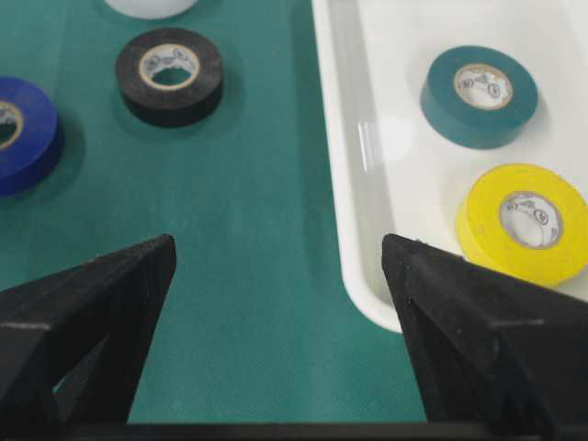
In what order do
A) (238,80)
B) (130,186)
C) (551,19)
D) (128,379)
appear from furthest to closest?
(551,19) → (238,80) → (130,186) → (128,379)

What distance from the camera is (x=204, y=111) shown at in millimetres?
368

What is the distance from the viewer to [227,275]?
32.4 cm

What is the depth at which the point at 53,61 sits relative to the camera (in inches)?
15.06

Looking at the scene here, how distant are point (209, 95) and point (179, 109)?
0.021 metres

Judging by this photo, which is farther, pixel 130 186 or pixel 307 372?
pixel 130 186

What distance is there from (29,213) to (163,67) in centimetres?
12.5

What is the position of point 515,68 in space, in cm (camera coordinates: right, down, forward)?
(14.5, -10.3, 38.4)

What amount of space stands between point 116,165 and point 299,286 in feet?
0.424

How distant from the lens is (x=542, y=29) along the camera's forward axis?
16.94 inches

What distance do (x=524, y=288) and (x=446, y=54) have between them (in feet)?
1.023

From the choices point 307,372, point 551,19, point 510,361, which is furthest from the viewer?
point 551,19

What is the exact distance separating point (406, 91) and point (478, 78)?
4.6cm

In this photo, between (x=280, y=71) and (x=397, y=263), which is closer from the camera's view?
(x=397, y=263)

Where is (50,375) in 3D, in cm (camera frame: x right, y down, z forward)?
(-3.6, 2.2, 9.0)

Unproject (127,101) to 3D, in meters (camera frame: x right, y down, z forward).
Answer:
(-0.099, -0.077, 0.361)

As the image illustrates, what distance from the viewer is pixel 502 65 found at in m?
0.384

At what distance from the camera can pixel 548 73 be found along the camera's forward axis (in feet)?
1.350

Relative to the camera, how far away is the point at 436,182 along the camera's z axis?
36.3 centimetres

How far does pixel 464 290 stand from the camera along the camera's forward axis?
4.15 inches

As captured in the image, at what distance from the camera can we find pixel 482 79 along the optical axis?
0.384 metres

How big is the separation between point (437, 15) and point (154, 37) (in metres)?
0.201
